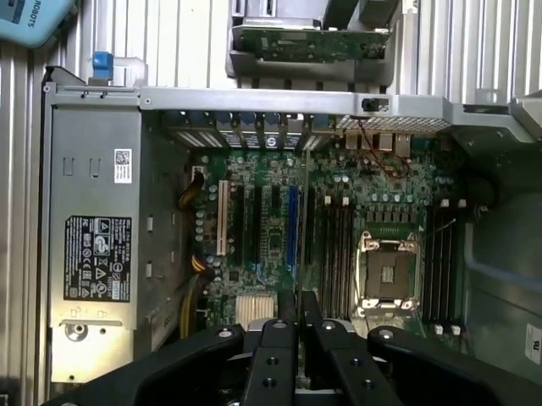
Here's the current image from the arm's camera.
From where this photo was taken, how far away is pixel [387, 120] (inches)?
about 11.5 inches
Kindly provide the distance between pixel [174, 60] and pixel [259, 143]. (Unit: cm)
about 16.5 centimetres
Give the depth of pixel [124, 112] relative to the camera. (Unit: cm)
about 24.6 centimetres
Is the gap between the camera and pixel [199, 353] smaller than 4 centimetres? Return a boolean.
false
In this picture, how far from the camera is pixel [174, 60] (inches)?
about 16.2 inches
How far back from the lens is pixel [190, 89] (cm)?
about 24.2 centimetres
